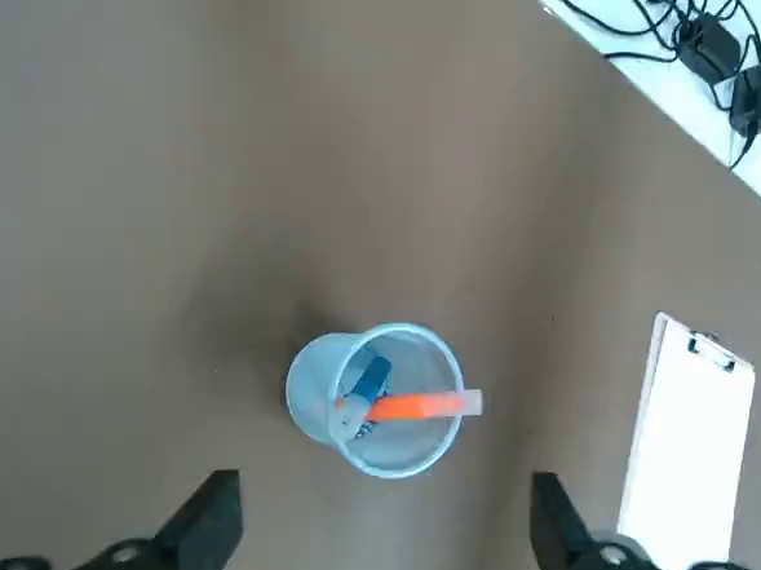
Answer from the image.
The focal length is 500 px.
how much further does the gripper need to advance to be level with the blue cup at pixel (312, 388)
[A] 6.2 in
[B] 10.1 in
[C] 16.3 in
A

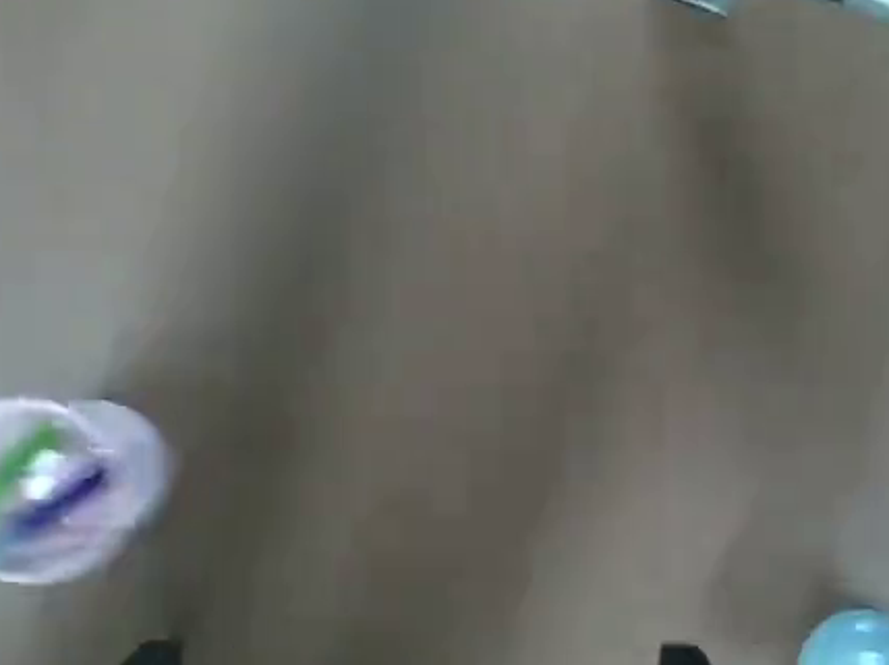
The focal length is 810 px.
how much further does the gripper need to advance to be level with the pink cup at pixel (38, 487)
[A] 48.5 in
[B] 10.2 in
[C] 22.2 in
B

